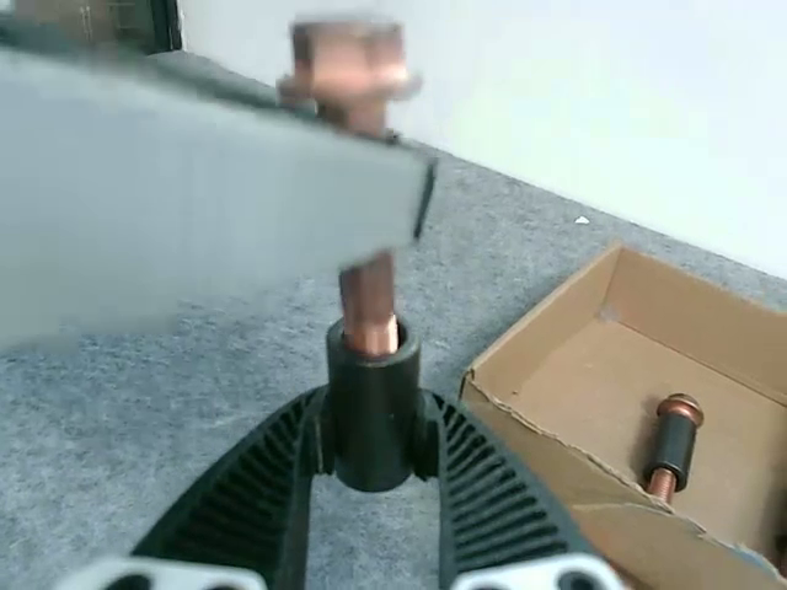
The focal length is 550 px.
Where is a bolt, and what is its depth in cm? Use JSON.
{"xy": [679, 412], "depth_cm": 26.8}
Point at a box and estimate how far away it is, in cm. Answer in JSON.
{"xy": [569, 386], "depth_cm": 30.0}
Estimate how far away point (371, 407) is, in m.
0.11
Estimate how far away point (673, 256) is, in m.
0.43
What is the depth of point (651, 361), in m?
0.32
